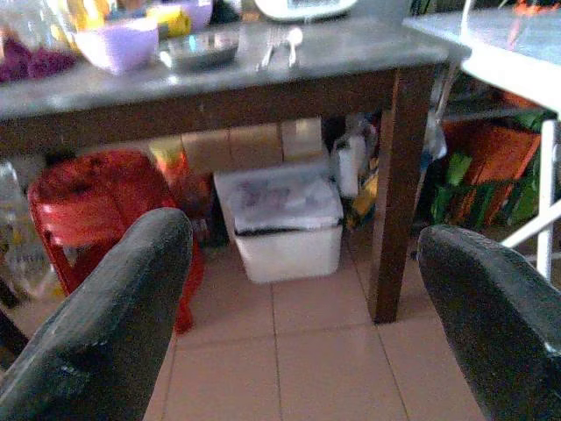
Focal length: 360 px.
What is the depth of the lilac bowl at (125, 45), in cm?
59.0
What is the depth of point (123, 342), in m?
0.06
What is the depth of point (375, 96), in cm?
58.5
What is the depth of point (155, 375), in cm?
7.7
